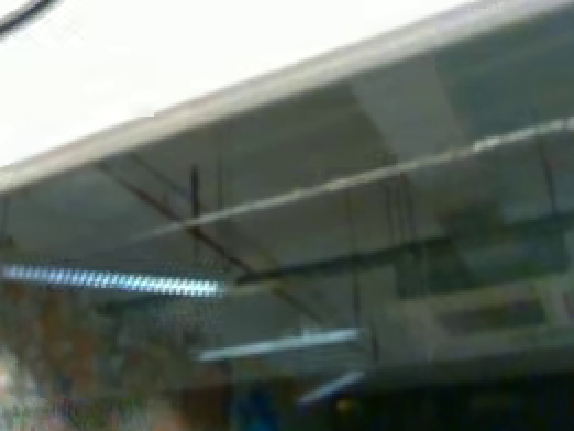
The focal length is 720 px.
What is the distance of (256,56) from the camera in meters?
1.131

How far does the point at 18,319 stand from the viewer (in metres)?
3.122

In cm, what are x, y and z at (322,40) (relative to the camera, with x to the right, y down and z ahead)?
(4.7, -25.9, 109.1)

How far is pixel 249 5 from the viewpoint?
116.3 cm

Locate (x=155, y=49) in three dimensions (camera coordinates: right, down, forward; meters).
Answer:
(-0.229, -0.287, 1.220)

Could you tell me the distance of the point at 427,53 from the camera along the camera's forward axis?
3.485ft

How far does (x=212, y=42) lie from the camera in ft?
3.844

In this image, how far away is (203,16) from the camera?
1194 millimetres

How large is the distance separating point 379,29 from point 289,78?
14.6cm

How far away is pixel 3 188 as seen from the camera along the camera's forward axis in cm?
132.4

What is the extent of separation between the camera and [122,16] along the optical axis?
50.05 inches

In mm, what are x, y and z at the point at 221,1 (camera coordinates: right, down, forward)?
(-112, -354, 1187)

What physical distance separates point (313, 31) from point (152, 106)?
29.0cm

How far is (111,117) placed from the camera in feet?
4.015
